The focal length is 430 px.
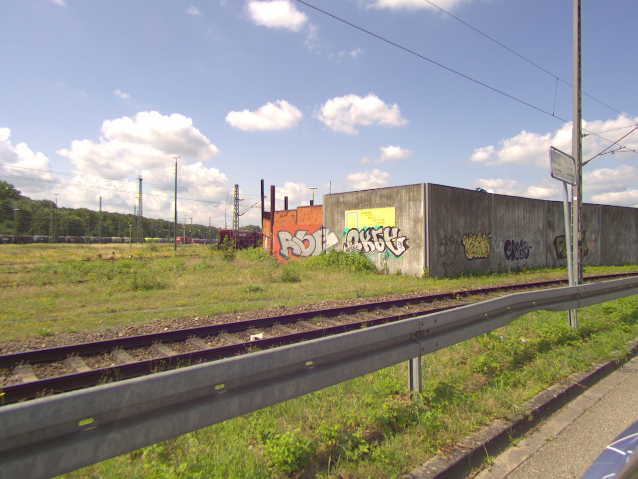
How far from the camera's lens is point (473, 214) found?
69.7ft

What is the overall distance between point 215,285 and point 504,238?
16.5 meters

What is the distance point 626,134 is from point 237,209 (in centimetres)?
4258

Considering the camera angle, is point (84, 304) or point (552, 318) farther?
point (84, 304)

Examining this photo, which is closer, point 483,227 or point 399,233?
point 399,233

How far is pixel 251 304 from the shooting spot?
10.3 metres

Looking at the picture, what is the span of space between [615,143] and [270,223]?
62.0 feet

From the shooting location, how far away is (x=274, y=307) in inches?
407

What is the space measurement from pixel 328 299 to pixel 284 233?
46.2 feet

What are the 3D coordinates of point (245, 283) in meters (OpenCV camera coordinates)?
(-2.56, 1.44, 14.51)

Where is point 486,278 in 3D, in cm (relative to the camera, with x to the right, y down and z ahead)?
(694, 158, 1861)

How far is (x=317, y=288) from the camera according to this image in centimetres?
1254

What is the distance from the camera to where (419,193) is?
1901 cm

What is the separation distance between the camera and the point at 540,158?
6494mm

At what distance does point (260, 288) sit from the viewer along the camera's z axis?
1300cm

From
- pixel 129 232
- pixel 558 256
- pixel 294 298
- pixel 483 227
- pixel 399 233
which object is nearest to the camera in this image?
pixel 294 298

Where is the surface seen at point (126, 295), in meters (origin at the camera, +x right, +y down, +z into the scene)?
(-5.22, 1.48, 11.13)

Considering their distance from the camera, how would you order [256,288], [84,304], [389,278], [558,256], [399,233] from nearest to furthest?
1. [84,304]
2. [256,288]
3. [389,278]
4. [399,233]
5. [558,256]

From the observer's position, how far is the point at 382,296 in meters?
12.6

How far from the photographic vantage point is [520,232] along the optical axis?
80.4 feet

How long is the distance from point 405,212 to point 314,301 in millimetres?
9303

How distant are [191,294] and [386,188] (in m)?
11.2
